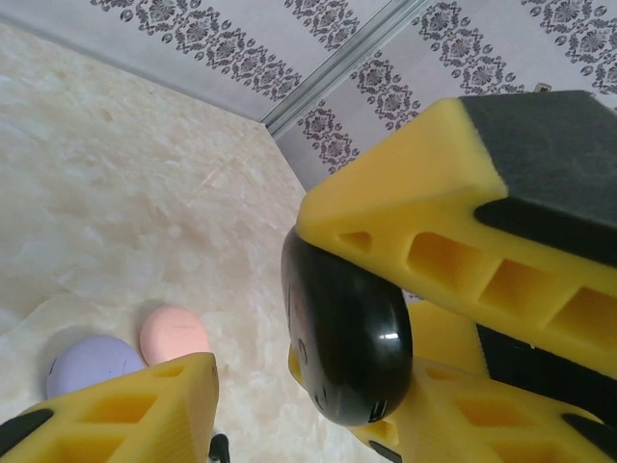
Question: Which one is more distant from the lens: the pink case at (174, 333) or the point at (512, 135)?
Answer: The farther one is the pink case at (174, 333).

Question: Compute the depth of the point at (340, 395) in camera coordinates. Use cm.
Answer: It's roughly 7.3cm from the lens.

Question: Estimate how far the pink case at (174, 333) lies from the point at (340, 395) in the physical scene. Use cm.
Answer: It comes to 20.2cm.

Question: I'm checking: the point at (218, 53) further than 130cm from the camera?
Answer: no

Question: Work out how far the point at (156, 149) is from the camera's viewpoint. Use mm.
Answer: 388mm.

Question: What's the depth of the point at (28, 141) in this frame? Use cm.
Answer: Close to 27.0cm.

